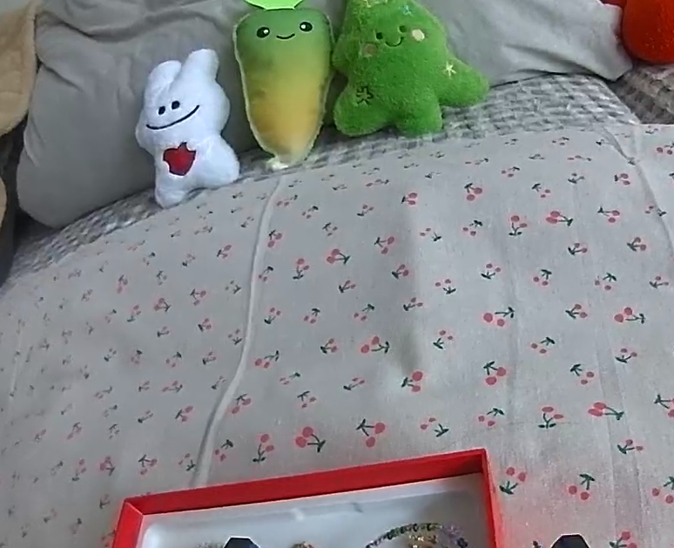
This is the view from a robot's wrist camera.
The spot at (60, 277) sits 51.4 cm from the camera.
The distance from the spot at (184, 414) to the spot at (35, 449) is 15.9 cm.
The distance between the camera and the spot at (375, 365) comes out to 31.5 cm.
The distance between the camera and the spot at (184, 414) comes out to 34.0 cm.
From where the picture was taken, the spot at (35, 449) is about 37.7 cm away.
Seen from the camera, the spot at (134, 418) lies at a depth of 35.6 cm.
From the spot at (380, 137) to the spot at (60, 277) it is 37.2 cm.
